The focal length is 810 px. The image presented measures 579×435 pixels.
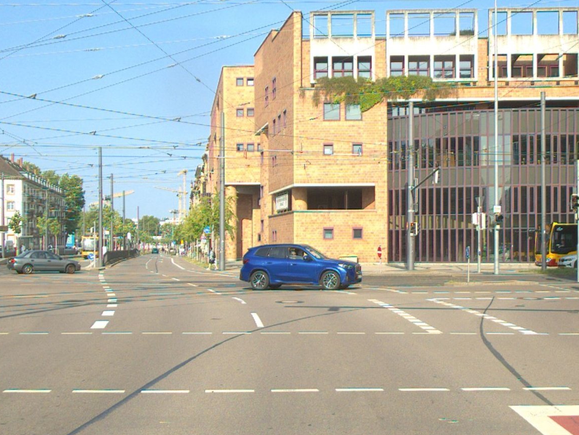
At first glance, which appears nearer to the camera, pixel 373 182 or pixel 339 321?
pixel 339 321

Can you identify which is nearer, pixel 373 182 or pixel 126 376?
pixel 126 376

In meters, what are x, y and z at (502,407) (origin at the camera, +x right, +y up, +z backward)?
(2.08, -1.76, -7.76)

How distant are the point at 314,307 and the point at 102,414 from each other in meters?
13.5

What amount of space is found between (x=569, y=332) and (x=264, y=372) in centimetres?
772

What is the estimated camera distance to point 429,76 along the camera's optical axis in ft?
222

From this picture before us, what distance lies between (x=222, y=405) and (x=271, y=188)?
70.5 metres

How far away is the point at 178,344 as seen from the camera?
12.9 meters

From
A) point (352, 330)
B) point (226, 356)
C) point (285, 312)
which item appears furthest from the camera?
point (285, 312)

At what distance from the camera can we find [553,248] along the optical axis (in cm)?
5007

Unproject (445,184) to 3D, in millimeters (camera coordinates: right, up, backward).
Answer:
(12489, 2492, -64648)

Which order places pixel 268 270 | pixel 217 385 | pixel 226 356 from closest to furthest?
pixel 217 385 → pixel 226 356 → pixel 268 270

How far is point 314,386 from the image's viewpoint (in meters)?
8.96

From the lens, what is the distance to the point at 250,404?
7905mm

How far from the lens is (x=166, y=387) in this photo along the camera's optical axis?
8.86 metres

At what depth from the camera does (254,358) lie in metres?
11.2

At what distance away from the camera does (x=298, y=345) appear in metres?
12.7

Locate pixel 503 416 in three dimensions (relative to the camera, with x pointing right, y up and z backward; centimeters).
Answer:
(196, -173, -729)

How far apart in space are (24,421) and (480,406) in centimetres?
421

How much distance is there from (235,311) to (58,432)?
1267 cm

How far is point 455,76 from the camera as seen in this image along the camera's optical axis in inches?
2661

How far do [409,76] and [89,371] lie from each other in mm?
59693

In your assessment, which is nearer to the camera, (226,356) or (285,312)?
(226,356)
